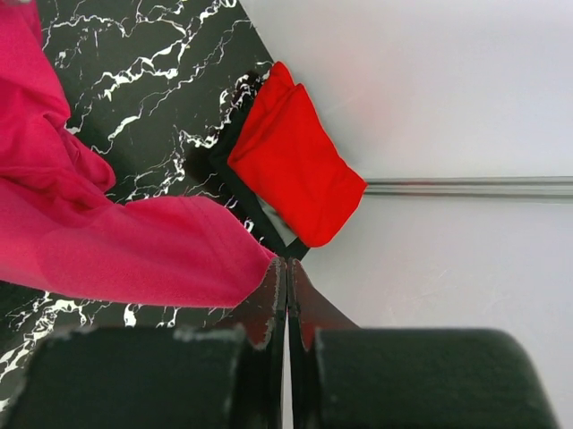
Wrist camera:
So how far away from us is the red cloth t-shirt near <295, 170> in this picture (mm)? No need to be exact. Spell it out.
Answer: Five hundred forty-seven millimetres.
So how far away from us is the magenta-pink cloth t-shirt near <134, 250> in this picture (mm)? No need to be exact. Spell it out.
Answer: Two hundred thirty-two millimetres.
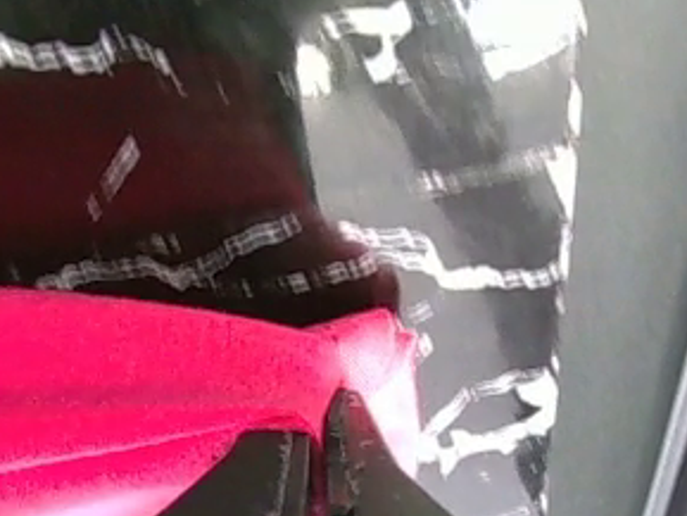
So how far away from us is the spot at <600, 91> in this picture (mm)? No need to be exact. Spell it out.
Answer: One hundred thirty-seven millimetres.
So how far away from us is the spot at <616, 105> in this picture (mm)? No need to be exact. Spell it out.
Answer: One hundred thirty-nine millimetres.
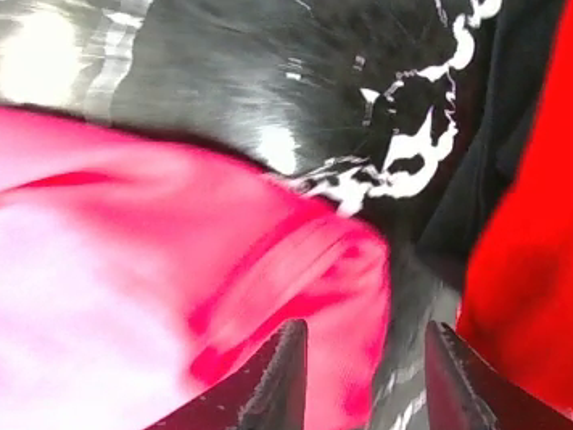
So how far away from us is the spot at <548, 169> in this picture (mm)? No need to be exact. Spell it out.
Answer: One hundred twenty-eight millimetres.
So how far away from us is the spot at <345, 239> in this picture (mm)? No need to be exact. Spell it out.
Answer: One hundred eighty-three millimetres.
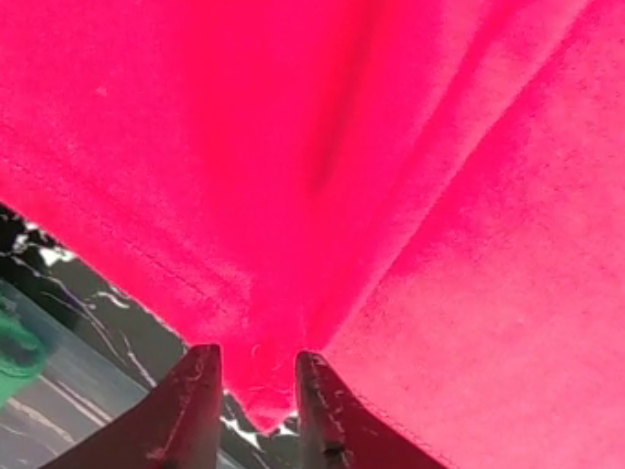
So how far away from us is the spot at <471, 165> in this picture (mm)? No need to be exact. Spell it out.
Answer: One hundred forty-six millimetres.
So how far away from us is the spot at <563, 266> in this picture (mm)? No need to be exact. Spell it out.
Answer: One hundred fifty-six millimetres.
